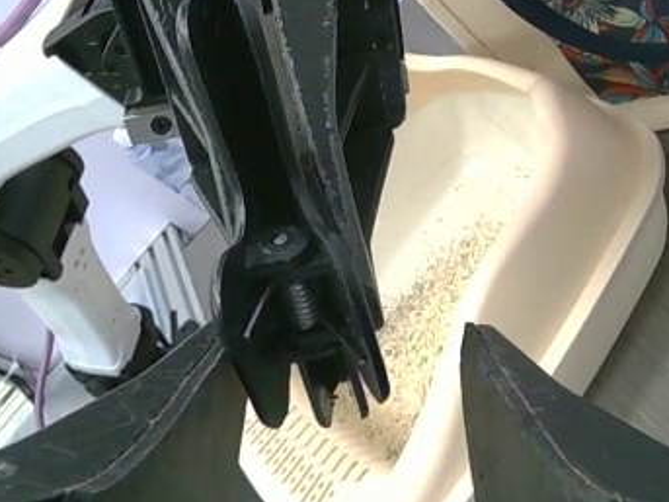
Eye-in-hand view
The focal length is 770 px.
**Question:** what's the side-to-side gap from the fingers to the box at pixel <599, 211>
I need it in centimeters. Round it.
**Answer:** right 14

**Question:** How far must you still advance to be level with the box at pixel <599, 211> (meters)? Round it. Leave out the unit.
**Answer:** 0.22

